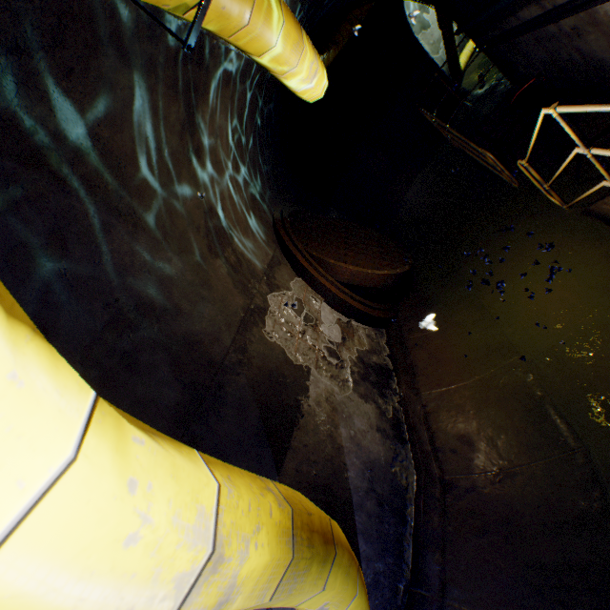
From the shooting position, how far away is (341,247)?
5.73 m

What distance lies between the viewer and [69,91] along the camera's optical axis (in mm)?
1509

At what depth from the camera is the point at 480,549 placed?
2848mm

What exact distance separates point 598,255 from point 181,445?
5.14m

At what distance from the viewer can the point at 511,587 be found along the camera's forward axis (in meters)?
2.59

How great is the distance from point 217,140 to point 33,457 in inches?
146

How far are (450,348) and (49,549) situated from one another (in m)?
5.06

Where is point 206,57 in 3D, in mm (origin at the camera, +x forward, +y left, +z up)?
(2719, 879, 2205)

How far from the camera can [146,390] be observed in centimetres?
212

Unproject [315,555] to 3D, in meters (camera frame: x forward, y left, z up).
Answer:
(1.28, -0.05, -1.05)

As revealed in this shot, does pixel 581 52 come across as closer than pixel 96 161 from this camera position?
No

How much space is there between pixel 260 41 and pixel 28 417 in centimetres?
253

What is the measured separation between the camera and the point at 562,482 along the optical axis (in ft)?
9.12

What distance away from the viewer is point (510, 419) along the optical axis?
3.46 meters

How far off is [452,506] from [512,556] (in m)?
0.57

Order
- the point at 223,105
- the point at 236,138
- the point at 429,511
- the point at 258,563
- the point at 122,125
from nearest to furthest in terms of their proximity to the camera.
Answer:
the point at 258,563 → the point at 122,125 → the point at 429,511 → the point at 223,105 → the point at 236,138

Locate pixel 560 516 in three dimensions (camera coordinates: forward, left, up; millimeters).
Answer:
(2660, -2232, -1841)

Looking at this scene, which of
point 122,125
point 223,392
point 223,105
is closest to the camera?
point 122,125

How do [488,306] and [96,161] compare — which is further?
[488,306]

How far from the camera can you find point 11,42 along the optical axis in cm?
122

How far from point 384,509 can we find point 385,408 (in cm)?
117

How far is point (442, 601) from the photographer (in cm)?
273

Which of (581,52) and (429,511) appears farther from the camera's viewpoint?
(581,52)
